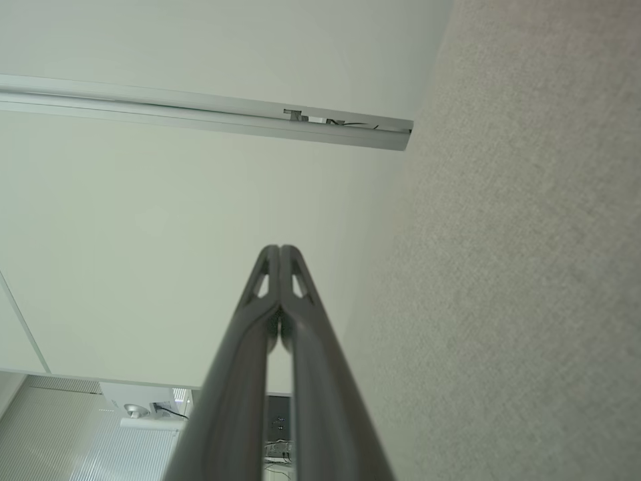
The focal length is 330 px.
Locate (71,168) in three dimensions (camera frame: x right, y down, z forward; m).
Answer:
(-0.557, -0.163, 0.667)

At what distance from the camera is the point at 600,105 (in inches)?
6.28

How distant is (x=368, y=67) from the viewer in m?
0.61

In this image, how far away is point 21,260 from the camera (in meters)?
0.79

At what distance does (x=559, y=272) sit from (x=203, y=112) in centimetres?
64.8

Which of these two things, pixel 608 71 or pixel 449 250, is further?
pixel 449 250

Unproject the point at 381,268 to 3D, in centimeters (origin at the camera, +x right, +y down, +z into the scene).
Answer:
(7.6, 3.5, 42.4)

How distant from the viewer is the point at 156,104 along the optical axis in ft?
2.03

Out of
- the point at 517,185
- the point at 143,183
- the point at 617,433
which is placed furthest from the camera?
the point at 143,183

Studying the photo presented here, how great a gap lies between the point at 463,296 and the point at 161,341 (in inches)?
40.50

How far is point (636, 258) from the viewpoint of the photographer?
0.14 metres

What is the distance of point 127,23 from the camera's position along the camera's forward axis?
53.1cm

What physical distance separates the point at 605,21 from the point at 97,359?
1.37 m

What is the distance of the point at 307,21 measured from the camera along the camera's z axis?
55.6 centimetres

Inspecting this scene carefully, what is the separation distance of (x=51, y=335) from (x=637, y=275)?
1321mm

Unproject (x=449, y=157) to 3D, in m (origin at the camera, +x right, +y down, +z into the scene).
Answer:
(0.108, -0.070, 0.287)

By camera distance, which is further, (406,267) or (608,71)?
(406,267)

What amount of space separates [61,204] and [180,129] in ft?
1.21

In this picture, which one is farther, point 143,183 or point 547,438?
point 143,183

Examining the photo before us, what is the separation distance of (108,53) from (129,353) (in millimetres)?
915

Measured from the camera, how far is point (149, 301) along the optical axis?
91.0 centimetres

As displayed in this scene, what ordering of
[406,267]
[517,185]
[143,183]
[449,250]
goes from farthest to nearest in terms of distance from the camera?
1. [143,183]
2. [406,267]
3. [449,250]
4. [517,185]

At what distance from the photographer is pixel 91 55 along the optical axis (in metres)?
0.55
